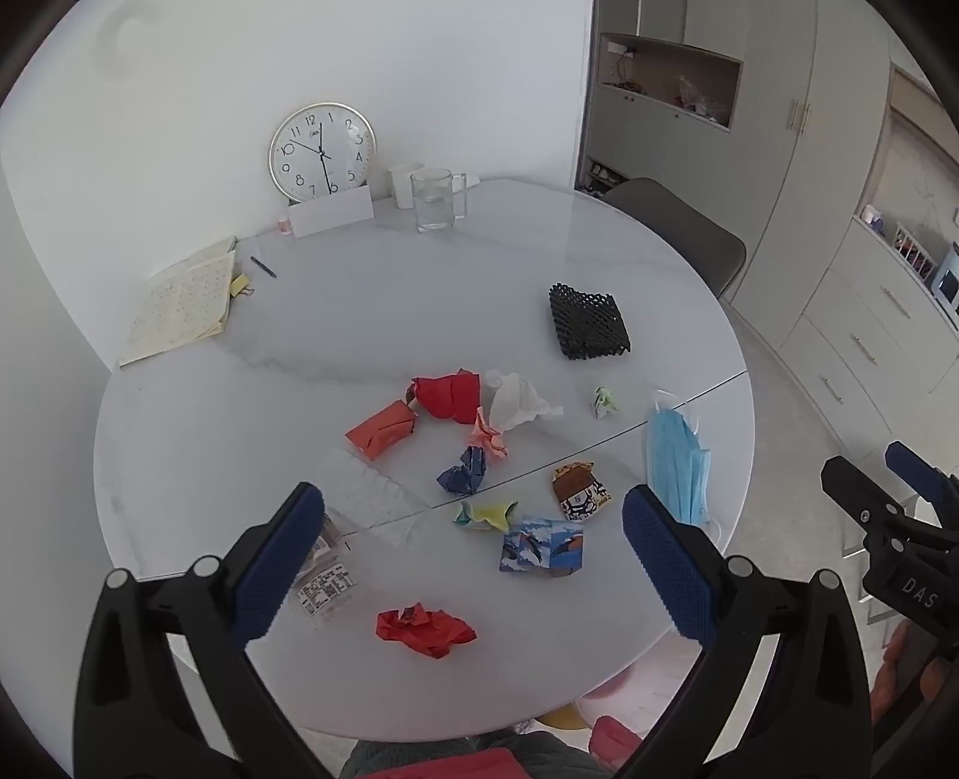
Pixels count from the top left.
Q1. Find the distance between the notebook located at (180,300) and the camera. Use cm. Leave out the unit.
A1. 56.4

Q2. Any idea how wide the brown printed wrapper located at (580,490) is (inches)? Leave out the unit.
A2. 1.8

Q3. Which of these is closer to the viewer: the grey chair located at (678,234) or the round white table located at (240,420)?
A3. round white table

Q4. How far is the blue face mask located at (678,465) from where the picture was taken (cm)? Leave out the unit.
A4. 34.5

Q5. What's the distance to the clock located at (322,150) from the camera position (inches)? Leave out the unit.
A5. 24.8

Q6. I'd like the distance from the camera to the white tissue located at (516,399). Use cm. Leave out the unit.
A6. 41.5

